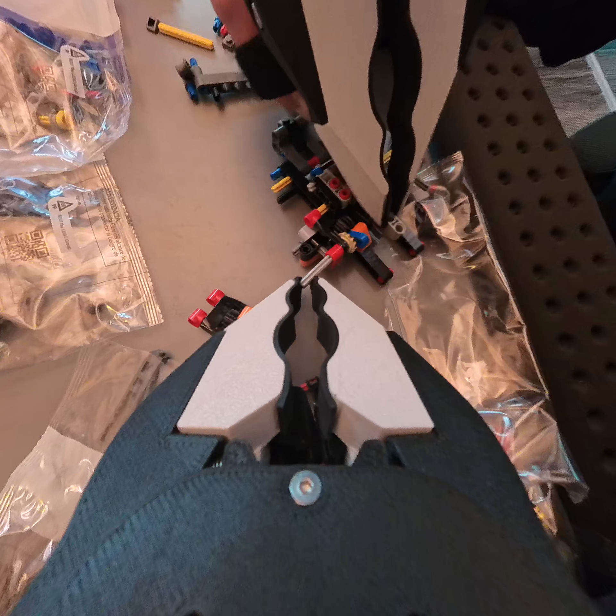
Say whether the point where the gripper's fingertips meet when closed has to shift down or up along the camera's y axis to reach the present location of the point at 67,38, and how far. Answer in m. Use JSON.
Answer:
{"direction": "up", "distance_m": 0.159}

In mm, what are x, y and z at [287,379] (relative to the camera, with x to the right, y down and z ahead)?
(-6, 21, 76)

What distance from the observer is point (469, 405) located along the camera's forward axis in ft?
0.225

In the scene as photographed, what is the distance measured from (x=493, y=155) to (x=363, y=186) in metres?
0.117

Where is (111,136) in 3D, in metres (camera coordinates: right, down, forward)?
(-0.126, -0.110, 0.165)

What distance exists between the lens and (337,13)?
0.273 ft

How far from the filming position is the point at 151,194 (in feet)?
0.540

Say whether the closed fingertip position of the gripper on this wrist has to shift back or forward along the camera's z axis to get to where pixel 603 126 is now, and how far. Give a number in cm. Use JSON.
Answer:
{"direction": "forward", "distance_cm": 17.9}

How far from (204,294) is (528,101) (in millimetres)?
264

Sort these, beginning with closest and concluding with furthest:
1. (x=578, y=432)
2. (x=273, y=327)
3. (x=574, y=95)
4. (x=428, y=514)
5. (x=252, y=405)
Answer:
(x=428, y=514), (x=252, y=405), (x=273, y=327), (x=578, y=432), (x=574, y=95)

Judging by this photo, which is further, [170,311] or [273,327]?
[170,311]

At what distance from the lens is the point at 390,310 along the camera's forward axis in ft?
0.542

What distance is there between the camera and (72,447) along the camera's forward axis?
0.425 feet

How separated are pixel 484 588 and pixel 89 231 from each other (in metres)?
0.211

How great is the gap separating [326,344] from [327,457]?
7.5 centimetres

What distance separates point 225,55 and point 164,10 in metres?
0.058

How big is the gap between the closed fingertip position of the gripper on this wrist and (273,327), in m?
0.061

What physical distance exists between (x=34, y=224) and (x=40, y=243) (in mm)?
13

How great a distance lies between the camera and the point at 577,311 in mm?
157

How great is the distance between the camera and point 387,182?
124mm

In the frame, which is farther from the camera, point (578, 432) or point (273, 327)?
point (578, 432)

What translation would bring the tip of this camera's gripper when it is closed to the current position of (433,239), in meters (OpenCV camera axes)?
(0.087, -0.032, 0.028)

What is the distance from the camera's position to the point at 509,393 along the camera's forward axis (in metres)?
0.148

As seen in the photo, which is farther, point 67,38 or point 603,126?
point 603,126

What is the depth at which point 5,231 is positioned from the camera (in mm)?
143

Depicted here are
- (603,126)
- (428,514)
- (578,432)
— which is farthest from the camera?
(603,126)

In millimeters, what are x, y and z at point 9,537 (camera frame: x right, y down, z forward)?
(-138, 106, 119)
